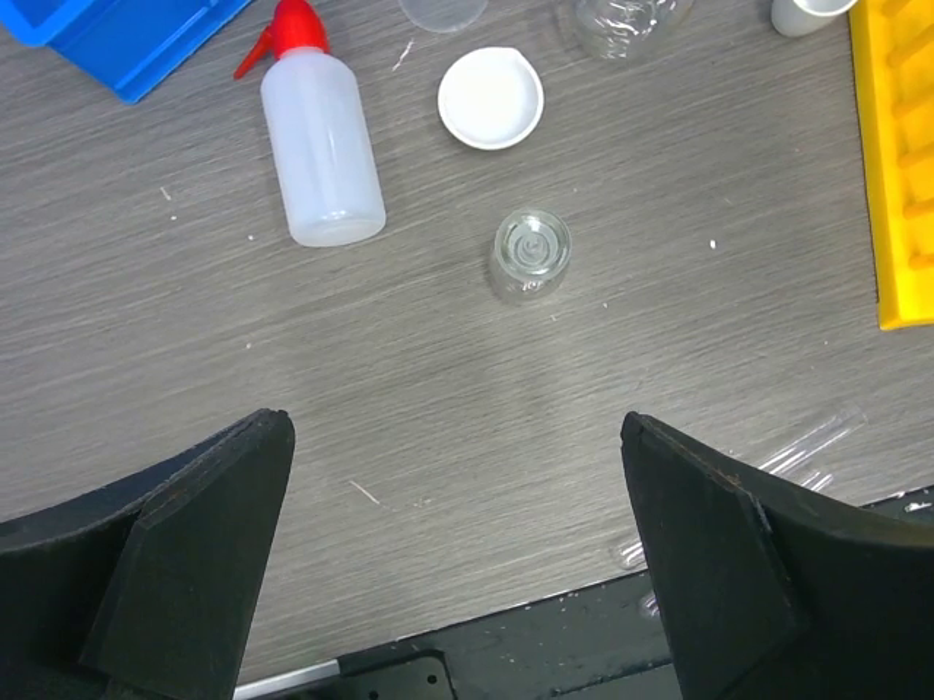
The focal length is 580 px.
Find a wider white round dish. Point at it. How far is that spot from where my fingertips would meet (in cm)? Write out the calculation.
Where the fingertips would meet: pixel (455, 423), depth ≈ 14.9 cm
Wider white round dish: pixel (492, 98), depth ≈ 36.5 cm
Ahead = object depth - fingertip depth = 36.5 - 14.9 = 21.6 cm
Right of the fingertips ≈ 1.9 cm
Down from the fingertips ≈ -18.1 cm
Distance = √(ahead² + right² + down²) = √(21.6² + 1.9² + (-18.1)²) = 28.2 cm
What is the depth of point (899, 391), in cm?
36.5
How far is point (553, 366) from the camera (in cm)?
37.5
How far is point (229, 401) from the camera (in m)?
0.384
